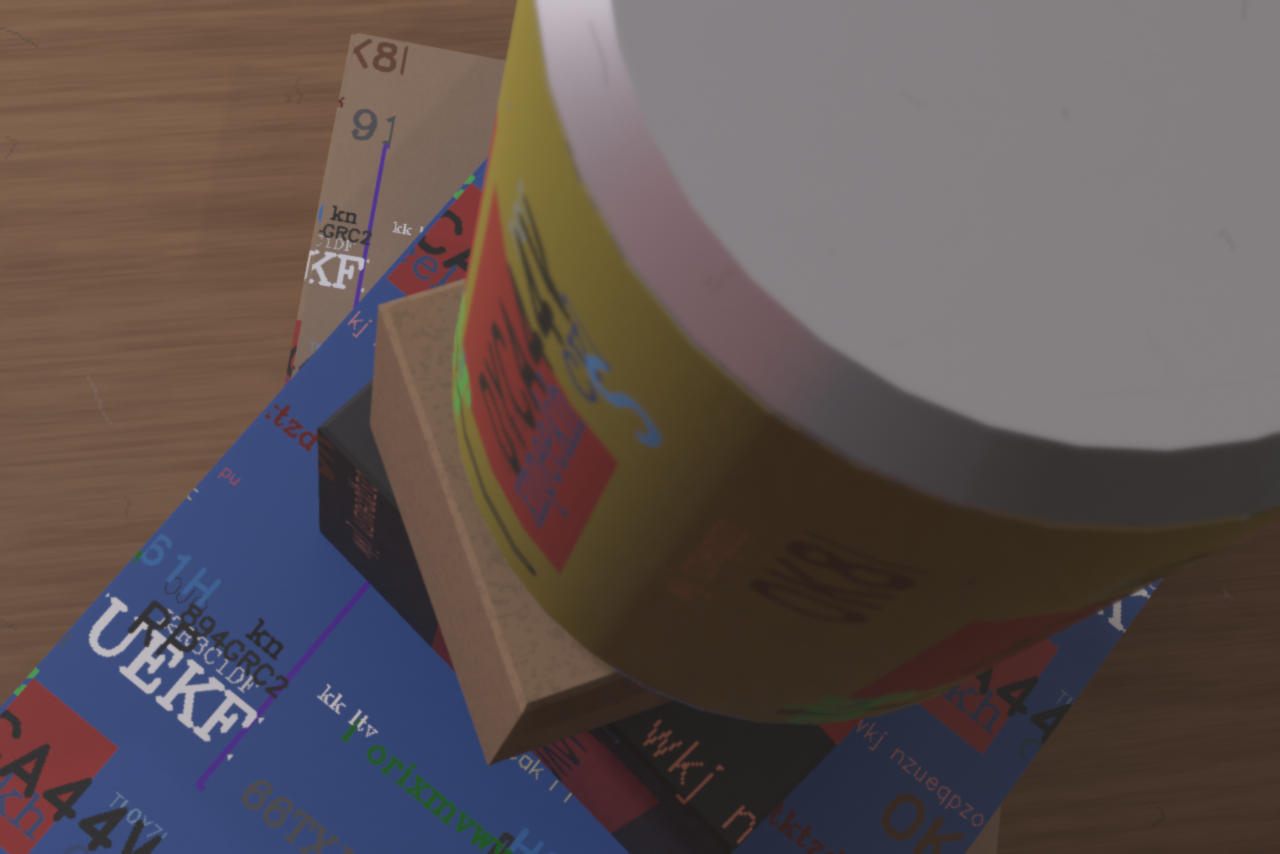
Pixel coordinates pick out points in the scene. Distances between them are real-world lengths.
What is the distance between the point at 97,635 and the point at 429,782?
5.7 cm

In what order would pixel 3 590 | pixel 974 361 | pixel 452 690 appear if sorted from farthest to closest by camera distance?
pixel 3 590 > pixel 452 690 > pixel 974 361

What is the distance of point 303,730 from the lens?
36.1 centimetres

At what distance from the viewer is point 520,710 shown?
0.243 meters

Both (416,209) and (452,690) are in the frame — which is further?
(416,209)

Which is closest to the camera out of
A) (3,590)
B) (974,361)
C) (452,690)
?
(974,361)

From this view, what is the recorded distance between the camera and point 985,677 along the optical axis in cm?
37.8

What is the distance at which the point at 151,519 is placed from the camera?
415 mm

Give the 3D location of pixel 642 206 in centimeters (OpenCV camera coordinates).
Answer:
(0.0, -1.4, 14.2)

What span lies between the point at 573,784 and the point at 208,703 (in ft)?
0.194

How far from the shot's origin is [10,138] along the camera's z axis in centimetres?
42.9

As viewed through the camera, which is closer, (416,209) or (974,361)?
(974,361)

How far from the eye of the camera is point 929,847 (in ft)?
1.212

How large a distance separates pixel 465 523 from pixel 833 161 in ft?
0.365

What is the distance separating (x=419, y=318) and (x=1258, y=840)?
24.2cm

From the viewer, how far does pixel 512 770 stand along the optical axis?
1.194 feet

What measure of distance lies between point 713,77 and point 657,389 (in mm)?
23

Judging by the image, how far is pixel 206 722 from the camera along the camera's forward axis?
35.9 cm

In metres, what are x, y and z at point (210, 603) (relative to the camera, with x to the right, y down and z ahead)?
(-0.069, 0.028, 0.364)

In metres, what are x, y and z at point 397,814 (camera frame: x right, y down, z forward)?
(-0.038, 0.061, 0.360)

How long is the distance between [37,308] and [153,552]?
0.078 meters

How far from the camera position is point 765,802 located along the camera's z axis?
0.298m
